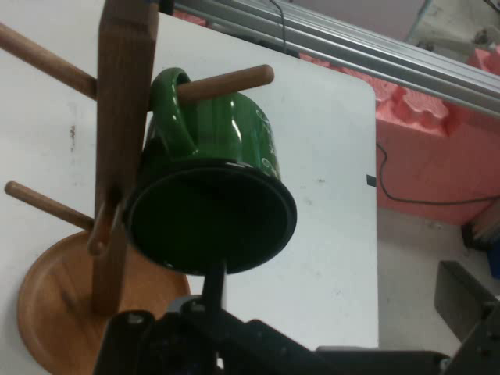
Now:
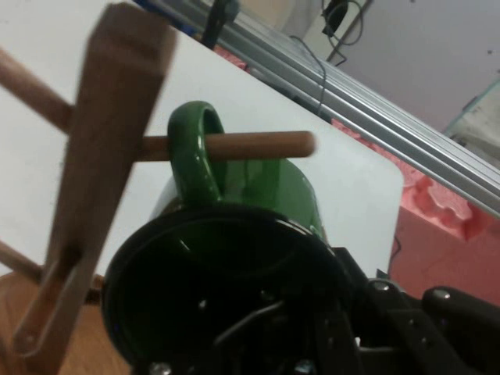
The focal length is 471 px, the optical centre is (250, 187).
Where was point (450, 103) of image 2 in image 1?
[406, 11]
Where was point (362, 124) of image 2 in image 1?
[328, 51]
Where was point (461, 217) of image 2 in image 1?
[439, 116]
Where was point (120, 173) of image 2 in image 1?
[138, 120]
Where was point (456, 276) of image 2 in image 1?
[447, 172]
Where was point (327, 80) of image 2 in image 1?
[285, 17]
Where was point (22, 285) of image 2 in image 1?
[70, 252]
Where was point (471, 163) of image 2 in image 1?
[435, 63]
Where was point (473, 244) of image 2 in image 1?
[454, 138]
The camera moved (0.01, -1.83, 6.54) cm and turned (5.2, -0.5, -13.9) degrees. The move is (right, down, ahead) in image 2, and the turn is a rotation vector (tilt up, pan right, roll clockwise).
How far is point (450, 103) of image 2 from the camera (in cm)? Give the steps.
Match in image 1: (406, 11)
Lens distortion: small
With the camera's turn undone = (406, 11) rotated by (-5.2, 0.5, 13.9) degrees = (438, 99)
Shift in x = 438 − 450 = -12 px
Pixels from centre = 438 − 250 = 188 px
Depth = (focal length × move right − pixels from centre × move ahead) / shift = (471 × 0.01 − 188 × 6.54) / (-12) = (4.71 − 1229.52) / (-12) = -1224.81 / (-12) = 102.1 cm
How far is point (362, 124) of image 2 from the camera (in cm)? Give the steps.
Match in image 1: (328, 51)
Lens distortion: small
With the camera's turn undone = (328, 51) rotated by (-5.2, 0.5, 13.9) degrees = (355, 118)
Shift in x = 355 − 362 = -7 px, too small to triangulate
Depth ≈ 87.3 cm
